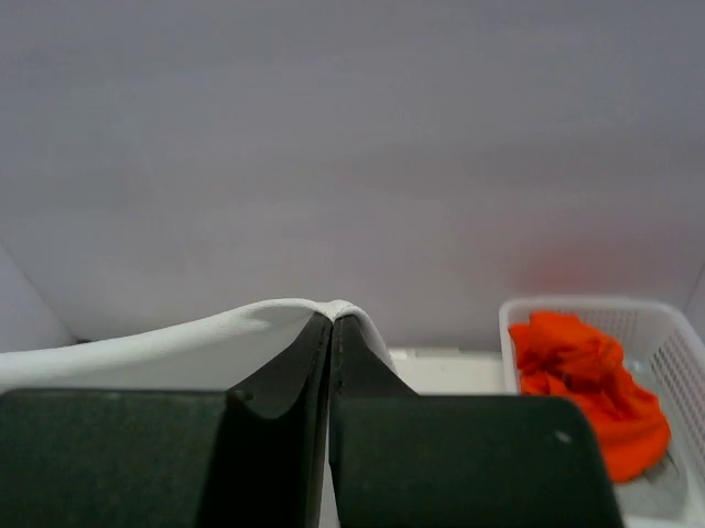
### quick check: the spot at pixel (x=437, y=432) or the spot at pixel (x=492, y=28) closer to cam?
The spot at pixel (x=437, y=432).

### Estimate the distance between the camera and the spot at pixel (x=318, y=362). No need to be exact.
10 cm.

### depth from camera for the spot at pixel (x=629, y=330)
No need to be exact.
67 cm.

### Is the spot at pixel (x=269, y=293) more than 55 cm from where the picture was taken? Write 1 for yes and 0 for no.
1

